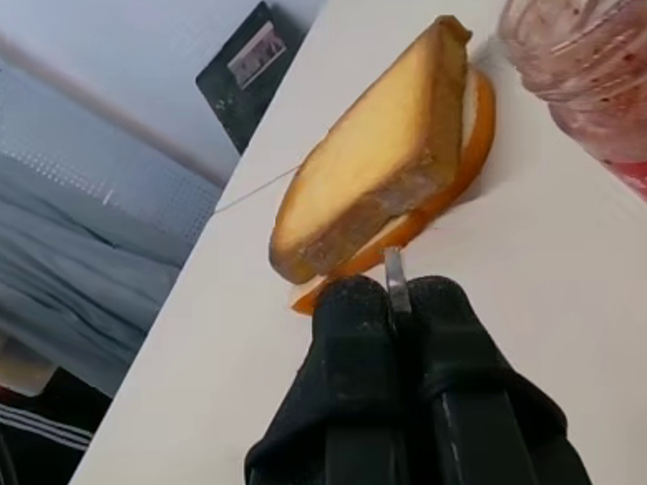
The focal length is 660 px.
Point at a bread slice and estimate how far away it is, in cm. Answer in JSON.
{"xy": [385, 158], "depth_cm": 27.8}
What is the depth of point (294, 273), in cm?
32.4
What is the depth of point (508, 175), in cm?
25.5
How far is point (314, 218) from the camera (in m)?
0.31
